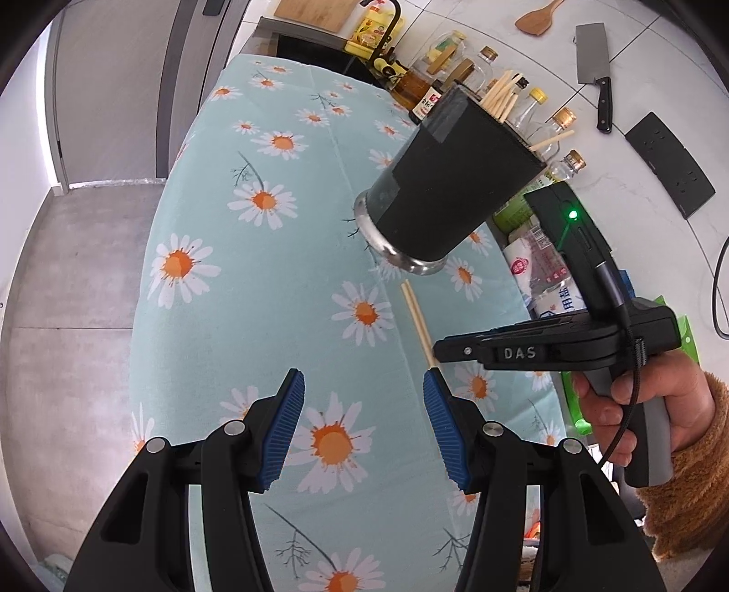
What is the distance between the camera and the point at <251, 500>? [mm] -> 124mm
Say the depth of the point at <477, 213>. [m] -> 0.222m
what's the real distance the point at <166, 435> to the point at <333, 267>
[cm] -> 17.8cm
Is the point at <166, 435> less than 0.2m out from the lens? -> yes
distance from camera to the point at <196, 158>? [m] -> 0.211m
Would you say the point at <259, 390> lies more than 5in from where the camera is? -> yes
